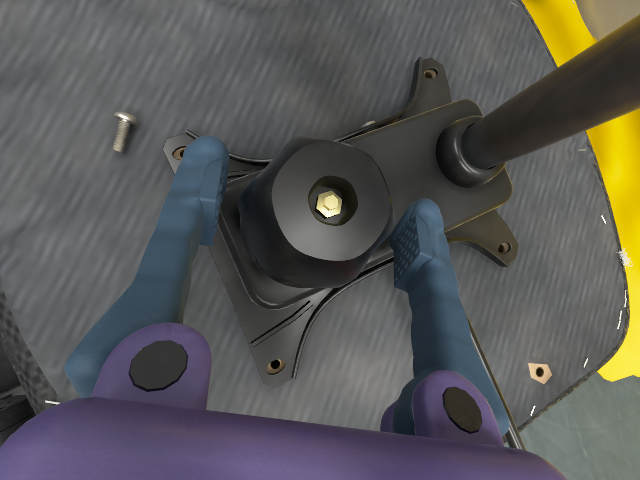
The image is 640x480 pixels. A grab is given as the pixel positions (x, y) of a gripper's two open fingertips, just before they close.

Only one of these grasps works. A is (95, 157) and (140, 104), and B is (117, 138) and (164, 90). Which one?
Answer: A

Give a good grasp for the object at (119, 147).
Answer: [[117, 100], [142, 167]]

